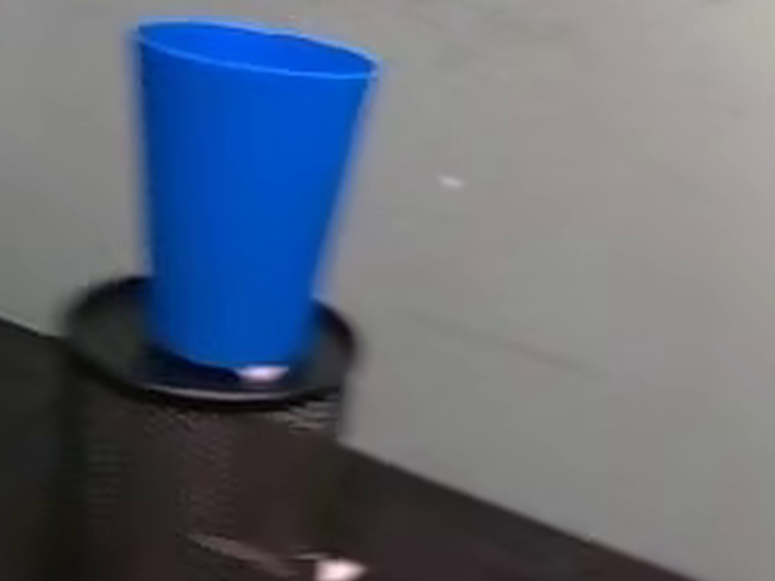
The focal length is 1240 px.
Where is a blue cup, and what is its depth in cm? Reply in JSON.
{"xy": [249, 111], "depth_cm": 29.3}
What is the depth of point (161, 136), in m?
0.303
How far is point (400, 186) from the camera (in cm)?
75.8
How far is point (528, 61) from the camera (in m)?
0.699
